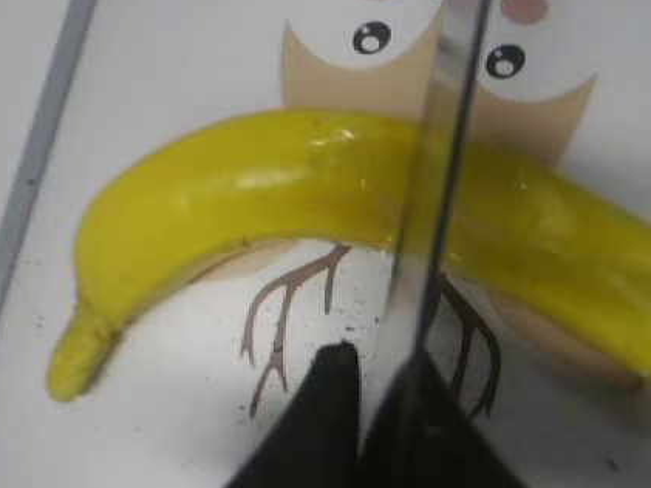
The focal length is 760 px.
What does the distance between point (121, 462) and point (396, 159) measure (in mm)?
110

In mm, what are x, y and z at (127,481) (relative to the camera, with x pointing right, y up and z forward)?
(-52, -62, 208)

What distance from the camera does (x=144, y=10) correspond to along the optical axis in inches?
8.73

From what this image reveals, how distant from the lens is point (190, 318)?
0.21m

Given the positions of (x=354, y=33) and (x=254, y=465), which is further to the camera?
(x=354, y=33)

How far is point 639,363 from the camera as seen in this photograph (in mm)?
171

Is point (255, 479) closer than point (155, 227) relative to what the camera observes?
Yes

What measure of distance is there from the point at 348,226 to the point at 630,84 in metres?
0.09

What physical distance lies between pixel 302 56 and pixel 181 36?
36mm

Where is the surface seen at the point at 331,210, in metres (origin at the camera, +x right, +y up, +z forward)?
(0.001, 0.008, 0.177)

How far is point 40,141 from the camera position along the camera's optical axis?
0.22 metres

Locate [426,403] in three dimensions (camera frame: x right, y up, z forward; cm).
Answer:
(1.3, -2.0, 9.8)

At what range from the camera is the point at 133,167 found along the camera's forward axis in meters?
0.19

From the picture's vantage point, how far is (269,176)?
178 millimetres

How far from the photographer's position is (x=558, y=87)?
0.671 feet

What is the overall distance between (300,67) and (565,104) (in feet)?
0.24

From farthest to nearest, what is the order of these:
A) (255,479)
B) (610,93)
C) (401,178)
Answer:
1. (610,93)
2. (401,178)
3. (255,479)

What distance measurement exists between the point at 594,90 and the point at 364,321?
8.9 centimetres

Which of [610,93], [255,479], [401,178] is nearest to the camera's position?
[255,479]

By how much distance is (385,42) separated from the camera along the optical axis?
8.31 inches

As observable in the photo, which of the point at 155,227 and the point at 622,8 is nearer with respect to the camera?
the point at 155,227

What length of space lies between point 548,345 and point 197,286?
0.10m

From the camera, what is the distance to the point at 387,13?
0.21 m
